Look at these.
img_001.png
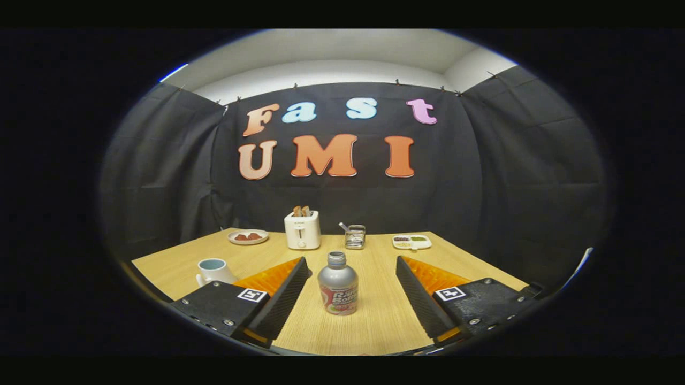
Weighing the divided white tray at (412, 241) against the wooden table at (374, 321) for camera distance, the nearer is the wooden table.
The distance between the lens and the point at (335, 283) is 27 centimetres.
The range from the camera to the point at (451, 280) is 9 centimetres.
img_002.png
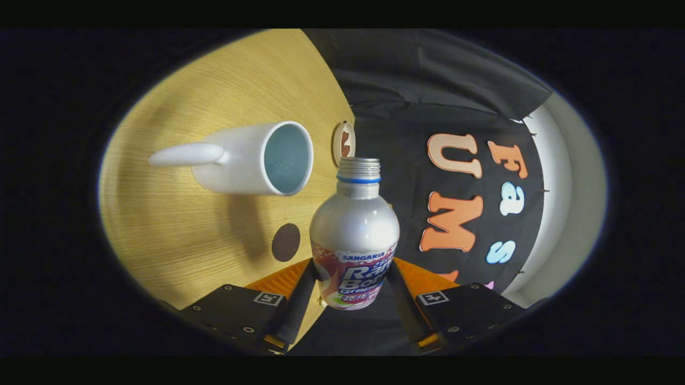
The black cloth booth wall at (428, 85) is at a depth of 59 centimetres.
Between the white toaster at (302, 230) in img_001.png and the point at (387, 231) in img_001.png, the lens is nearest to the white toaster at (302, 230) in img_001.png.
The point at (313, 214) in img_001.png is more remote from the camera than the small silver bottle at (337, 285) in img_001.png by 57 centimetres.
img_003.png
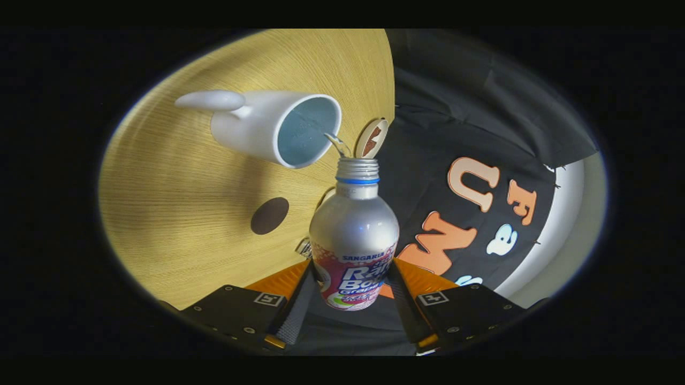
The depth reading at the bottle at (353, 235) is 10 centimetres.
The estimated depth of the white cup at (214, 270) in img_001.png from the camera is 27 centimetres.
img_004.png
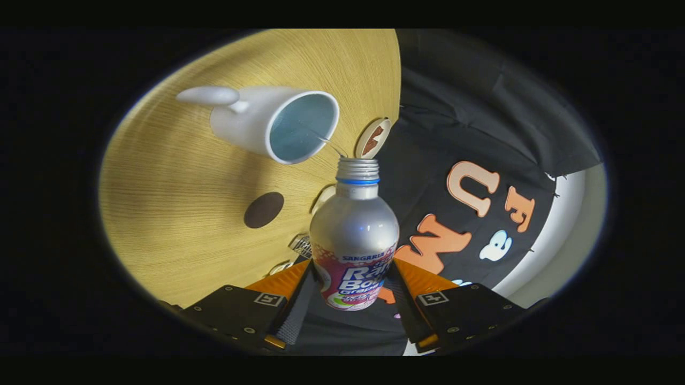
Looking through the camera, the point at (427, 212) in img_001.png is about 93 centimetres away.
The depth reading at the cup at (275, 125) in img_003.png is 9 centimetres.
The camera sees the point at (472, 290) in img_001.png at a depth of 6 centimetres.
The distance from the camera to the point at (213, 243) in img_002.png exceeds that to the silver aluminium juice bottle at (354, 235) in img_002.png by 4 centimetres.
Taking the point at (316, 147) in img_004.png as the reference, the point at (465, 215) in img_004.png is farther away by 46 centimetres.
